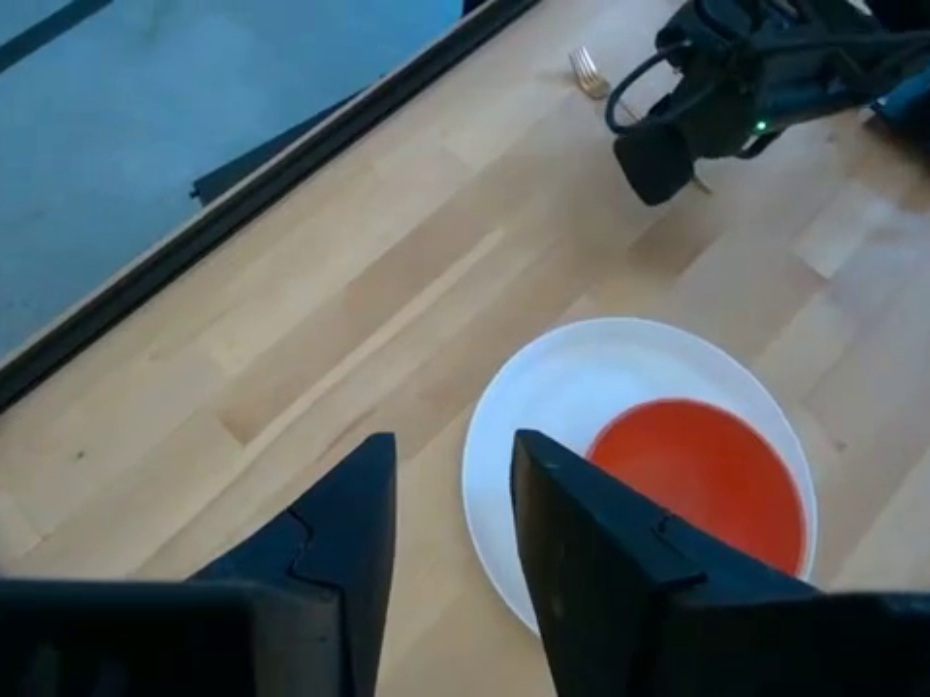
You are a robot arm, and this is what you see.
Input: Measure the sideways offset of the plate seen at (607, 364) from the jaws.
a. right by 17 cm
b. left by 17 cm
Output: a.
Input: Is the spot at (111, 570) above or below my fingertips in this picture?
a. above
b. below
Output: b.
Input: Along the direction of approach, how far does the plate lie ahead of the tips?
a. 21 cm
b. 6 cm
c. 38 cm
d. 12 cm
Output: c.
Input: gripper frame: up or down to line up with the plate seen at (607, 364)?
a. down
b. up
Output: a.
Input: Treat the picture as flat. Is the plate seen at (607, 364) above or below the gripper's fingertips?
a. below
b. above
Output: b.
